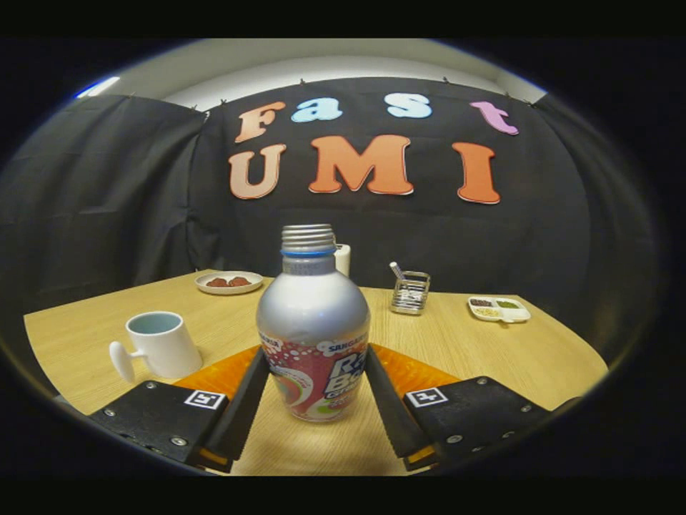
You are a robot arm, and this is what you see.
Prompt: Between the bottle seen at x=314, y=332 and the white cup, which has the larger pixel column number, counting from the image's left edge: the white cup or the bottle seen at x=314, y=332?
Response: the bottle

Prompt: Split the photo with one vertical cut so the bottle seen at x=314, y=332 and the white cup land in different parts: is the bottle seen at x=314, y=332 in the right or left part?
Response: right

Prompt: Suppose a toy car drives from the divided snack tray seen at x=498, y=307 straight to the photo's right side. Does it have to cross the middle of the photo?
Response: no

